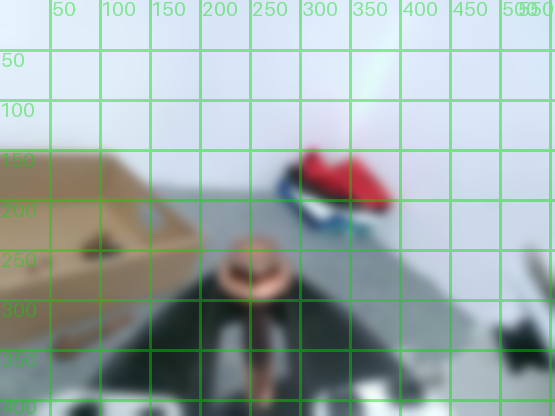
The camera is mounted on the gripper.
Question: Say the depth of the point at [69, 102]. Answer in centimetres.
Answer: 47.0 centimeters

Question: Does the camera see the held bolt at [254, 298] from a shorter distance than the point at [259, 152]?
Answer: yep

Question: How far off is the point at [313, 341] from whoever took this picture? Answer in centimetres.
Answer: 9.0 centimeters

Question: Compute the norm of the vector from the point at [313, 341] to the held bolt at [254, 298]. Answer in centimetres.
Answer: 2.2 centimeters

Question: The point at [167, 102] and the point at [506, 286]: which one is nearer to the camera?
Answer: the point at [167, 102]

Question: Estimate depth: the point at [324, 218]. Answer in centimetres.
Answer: 70.4 centimeters

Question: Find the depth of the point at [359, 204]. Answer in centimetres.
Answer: 72.6 centimeters

